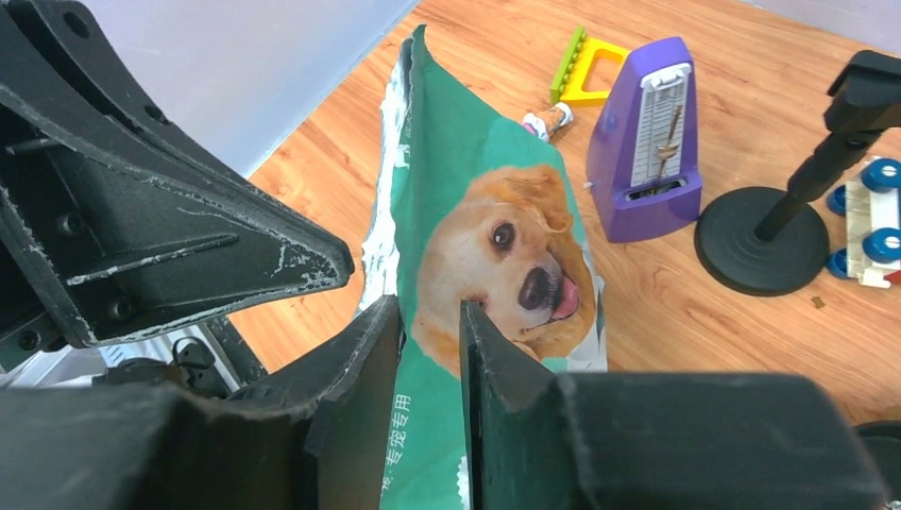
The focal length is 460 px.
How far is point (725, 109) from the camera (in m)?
0.496
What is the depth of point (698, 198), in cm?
42.7
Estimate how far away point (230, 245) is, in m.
0.144
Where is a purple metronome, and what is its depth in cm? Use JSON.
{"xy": [643, 149], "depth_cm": 37.7}
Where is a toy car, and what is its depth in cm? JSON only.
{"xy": [865, 201], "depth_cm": 39.7}
